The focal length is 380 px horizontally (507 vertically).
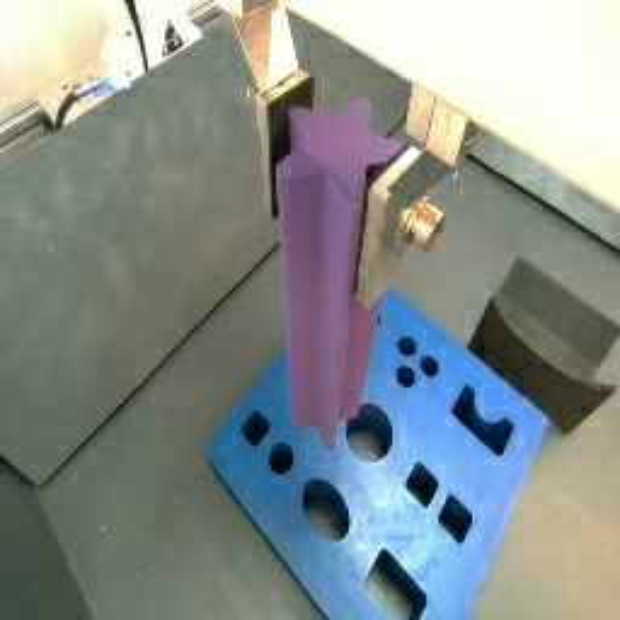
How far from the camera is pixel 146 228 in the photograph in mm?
423

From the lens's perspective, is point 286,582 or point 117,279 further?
point 117,279

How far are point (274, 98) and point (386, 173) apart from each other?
4.7 cm

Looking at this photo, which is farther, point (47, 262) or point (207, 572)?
point (47, 262)

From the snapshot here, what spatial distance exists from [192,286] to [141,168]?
114mm

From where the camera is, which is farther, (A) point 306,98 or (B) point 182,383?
(B) point 182,383

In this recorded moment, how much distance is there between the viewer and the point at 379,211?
11.7 centimetres

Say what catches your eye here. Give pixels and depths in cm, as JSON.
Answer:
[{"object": "blue block", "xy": [461, 521], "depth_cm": 33.4}]

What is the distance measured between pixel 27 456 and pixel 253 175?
1.121ft

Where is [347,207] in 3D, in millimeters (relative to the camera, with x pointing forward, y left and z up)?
(122, -14, 26)

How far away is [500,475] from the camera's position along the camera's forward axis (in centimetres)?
33.2

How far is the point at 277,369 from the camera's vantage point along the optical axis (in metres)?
0.383

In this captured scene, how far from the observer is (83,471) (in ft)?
1.281

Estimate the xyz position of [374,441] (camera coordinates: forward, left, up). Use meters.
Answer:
(0.395, -0.075, -0.101)

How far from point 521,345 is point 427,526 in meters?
0.177

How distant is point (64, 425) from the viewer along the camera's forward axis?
1.269ft

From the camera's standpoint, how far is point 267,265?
20.04 inches

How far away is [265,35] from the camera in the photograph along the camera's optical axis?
128mm
